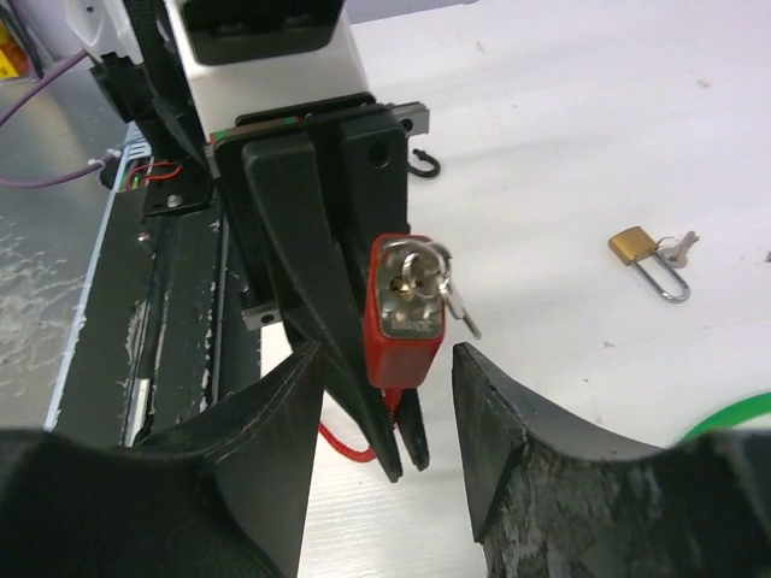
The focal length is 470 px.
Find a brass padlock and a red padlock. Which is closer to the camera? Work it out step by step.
Brass padlock: at (633, 246), depth ≈ 38.6 cm
Red padlock: at (402, 312), depth ≈ 12.0 cm
Depths: 12.0 < 38.6
Closer: red padlock
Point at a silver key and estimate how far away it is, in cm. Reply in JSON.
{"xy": [676, 255], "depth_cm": 38.4}
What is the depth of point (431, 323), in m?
0.121
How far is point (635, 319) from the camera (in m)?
0.361
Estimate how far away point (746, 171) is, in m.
0.434
